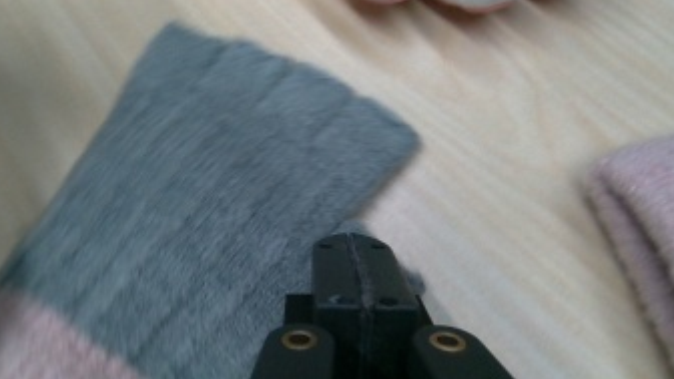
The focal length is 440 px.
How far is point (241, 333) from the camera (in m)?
0.10
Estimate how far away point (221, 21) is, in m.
0.16
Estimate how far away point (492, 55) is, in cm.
14.9
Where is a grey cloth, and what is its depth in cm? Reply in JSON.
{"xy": [241, 155], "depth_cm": 13.1}
